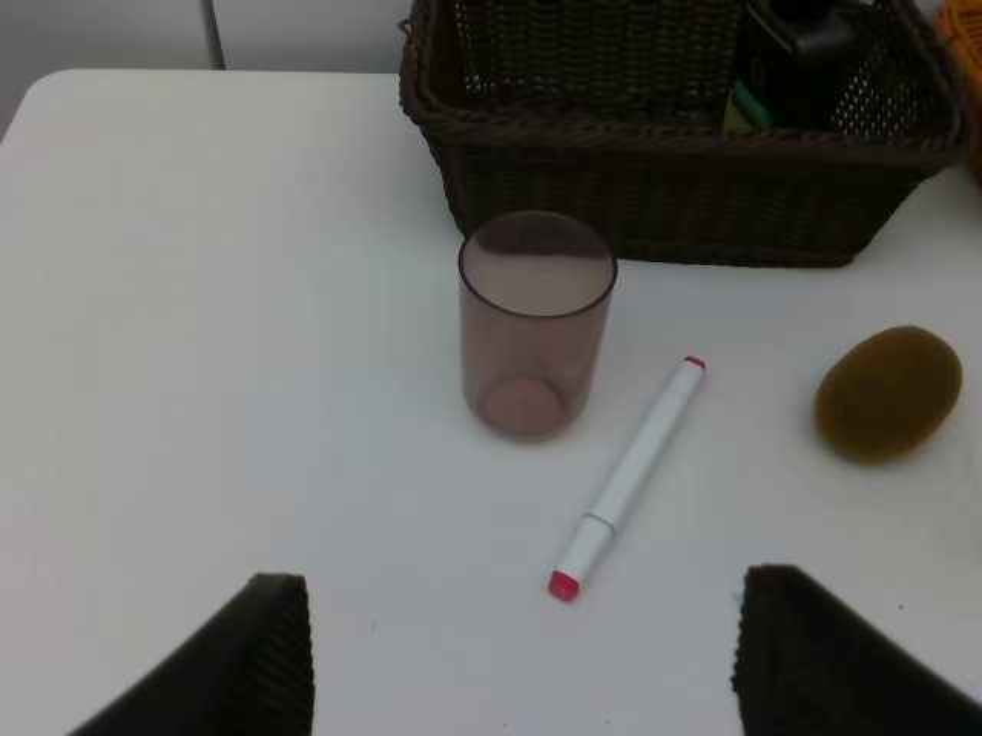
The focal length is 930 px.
### Which half of the frame is the worse place to drop a tool that must not touch the brown kiwi, right or left?
Right.

### If the brown kiwi were pushed sideways until it fit snugly against the mauve cup, which way would it travel in the photo, right or left?
Left.

### If a horizontal line swept up the image from its bottom edge, which would it touch first, the mauve cup or the brown kiwi?
The brown kiwi.

